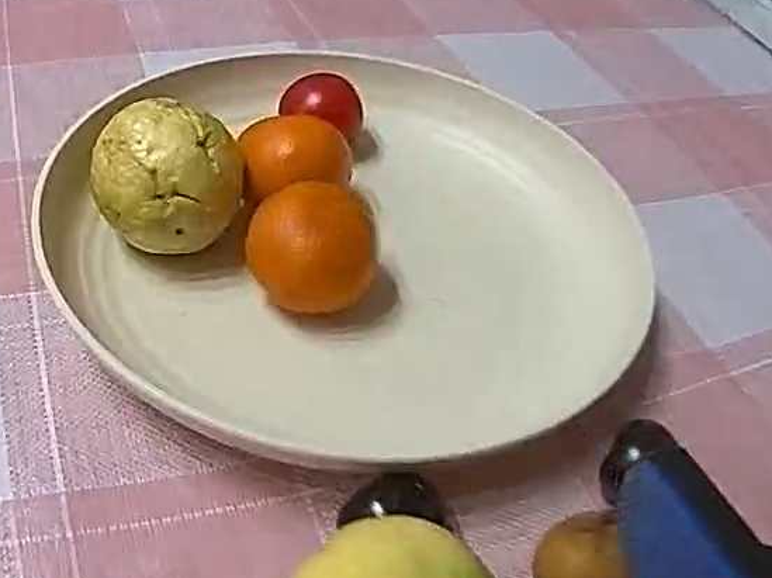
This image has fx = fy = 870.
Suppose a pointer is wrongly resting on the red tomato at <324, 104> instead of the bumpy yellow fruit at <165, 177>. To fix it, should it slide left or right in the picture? left
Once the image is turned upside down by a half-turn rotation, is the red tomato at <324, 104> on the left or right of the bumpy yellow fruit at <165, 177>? left
